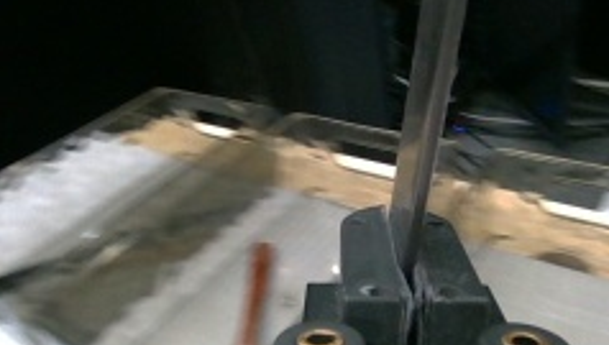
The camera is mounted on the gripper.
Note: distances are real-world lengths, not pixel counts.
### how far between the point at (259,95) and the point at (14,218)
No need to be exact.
112 centimetres

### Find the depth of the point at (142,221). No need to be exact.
40 centimetres

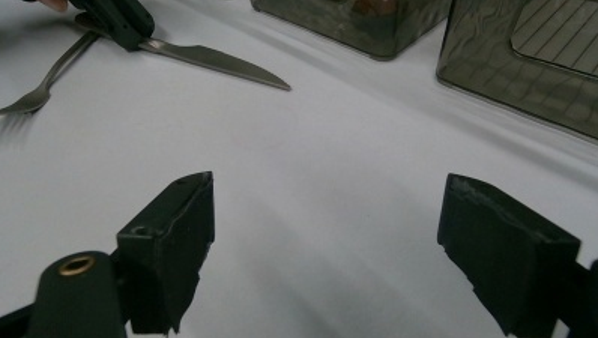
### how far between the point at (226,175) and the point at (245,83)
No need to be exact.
8 centimetres

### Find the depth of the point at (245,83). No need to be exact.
22 centimetres

